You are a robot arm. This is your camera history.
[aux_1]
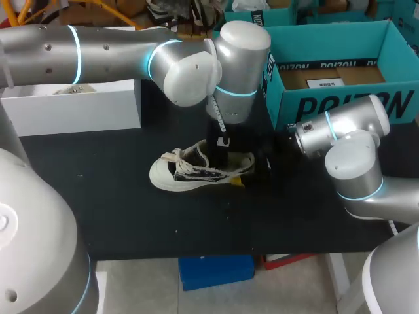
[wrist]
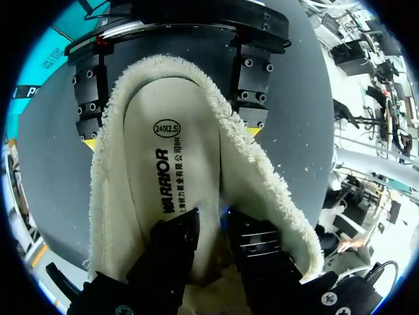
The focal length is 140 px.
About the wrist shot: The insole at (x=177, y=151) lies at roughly 8 cm from the camera.
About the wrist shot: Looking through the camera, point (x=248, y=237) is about 7 cm away.
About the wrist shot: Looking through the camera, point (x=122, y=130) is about 8 cm away.
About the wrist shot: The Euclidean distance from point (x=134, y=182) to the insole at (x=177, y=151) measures 4 cm.
